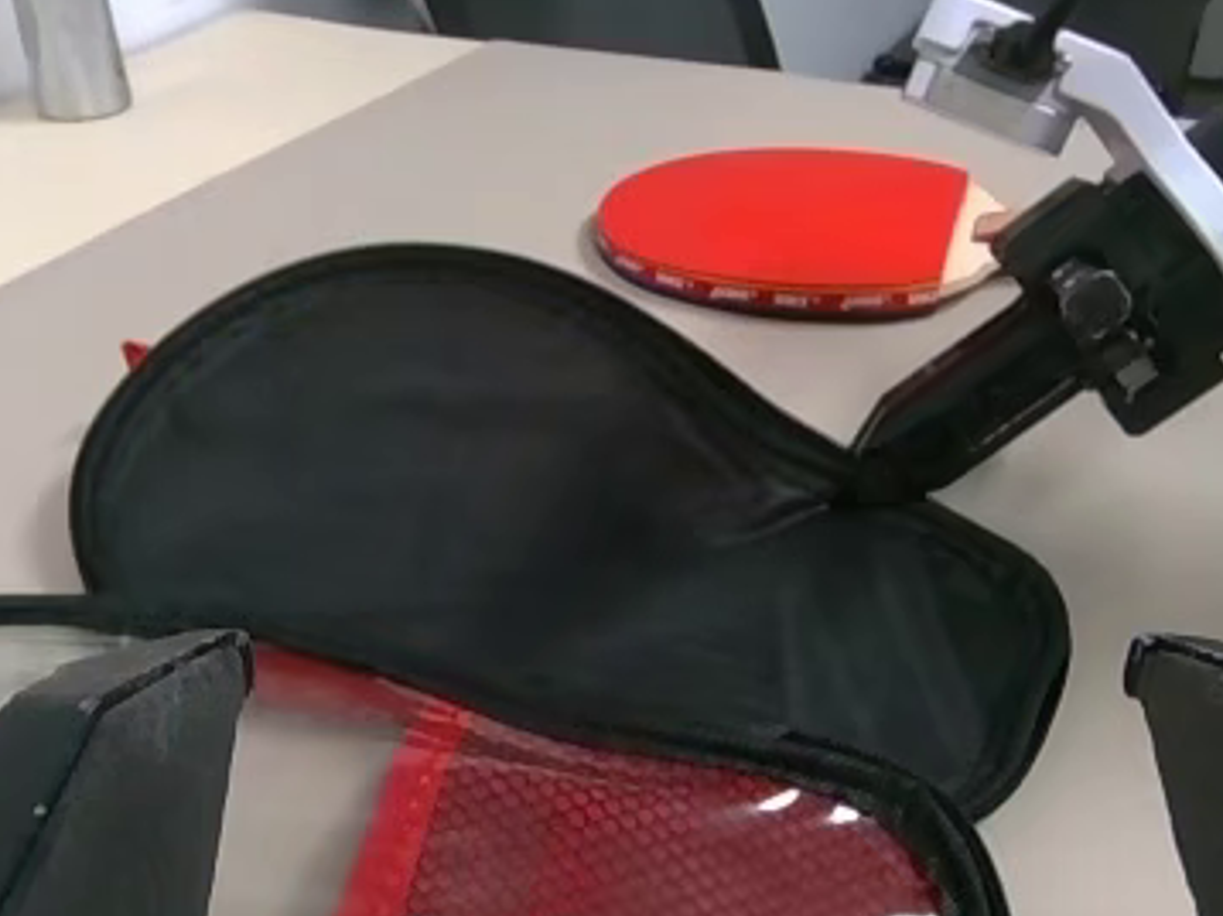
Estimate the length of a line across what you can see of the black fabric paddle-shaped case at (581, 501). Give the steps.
True size ≈ 26.5 cm
Opposite edges: (134, 375), (1064, 639)
Apparent size = √((1064 - 134)² + (639 - 375)²) = 967 px
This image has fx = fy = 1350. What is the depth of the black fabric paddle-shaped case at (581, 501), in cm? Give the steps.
Distance = focal length · true size / apparent size = 1350 · 26.5 / 967 = 37.0 cm
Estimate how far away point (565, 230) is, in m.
0.554
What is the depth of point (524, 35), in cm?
93.0
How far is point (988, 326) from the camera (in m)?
0.346
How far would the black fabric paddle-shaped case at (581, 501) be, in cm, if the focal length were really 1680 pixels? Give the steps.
Distance = focal length · true size / apparent size = 1680 · 26.5 / 967 = 46.0 cm
